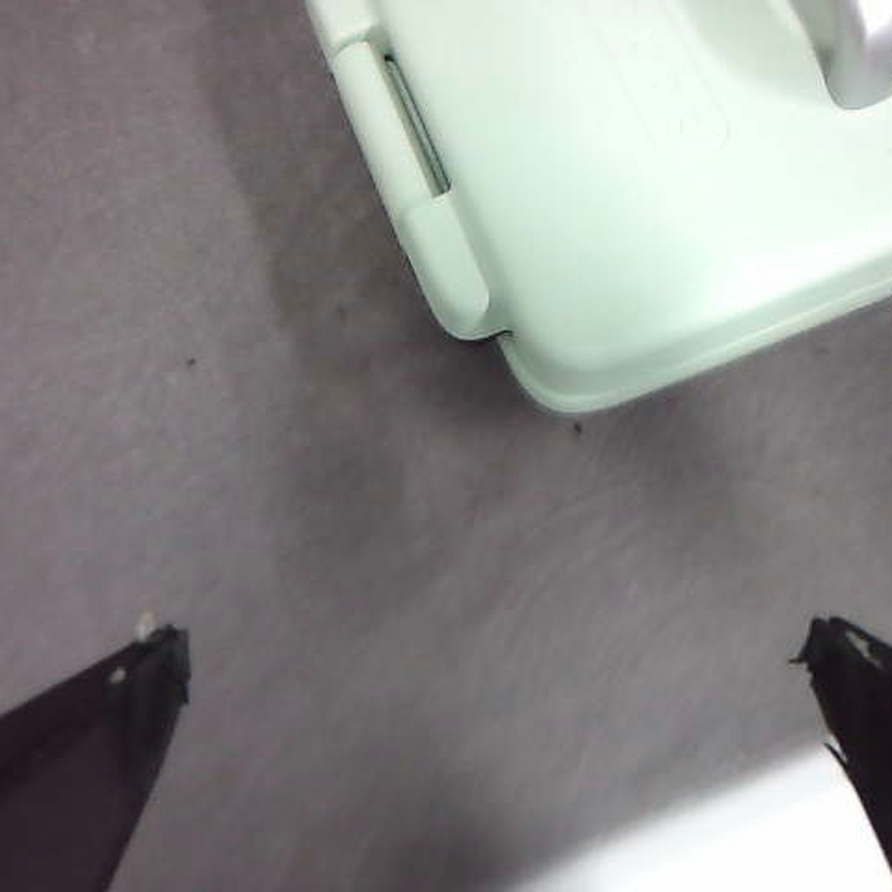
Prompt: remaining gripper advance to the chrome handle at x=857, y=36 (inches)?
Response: 7.8 inches

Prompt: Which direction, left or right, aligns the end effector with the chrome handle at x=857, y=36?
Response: right

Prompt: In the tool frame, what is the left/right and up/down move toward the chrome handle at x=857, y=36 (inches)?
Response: right by 4.5 inches; up by 3.9 inches

